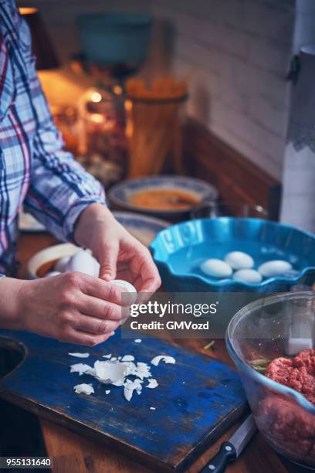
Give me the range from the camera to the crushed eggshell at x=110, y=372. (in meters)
The crushed eggshell at x=110, y=372 sits about 1.24 m away.
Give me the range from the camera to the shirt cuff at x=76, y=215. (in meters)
The shirt cuff at x=76, y=215 sits about 1.42 m away.
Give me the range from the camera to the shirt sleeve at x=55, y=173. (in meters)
The shirt sleeve at x=55, y=173 sits about 1.45 m away.
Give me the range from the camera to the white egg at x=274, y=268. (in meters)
The white egg at x=274, y=268 sits about 1.41 m away.
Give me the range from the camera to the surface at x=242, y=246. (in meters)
The surface at x=242, y=246 sits about 1.51 m away.
